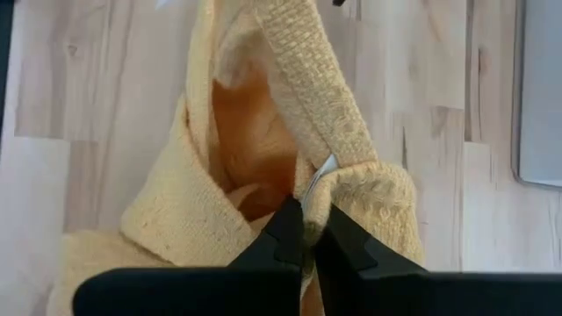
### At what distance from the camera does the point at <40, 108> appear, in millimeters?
178 millimeters

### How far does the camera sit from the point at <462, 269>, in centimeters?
25.7 centimeters

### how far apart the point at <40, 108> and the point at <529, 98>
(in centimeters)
42.1 centimeters

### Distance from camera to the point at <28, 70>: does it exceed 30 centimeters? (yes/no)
no

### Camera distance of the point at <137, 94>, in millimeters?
194 millimeters

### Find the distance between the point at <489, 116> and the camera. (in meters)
0.276 meters

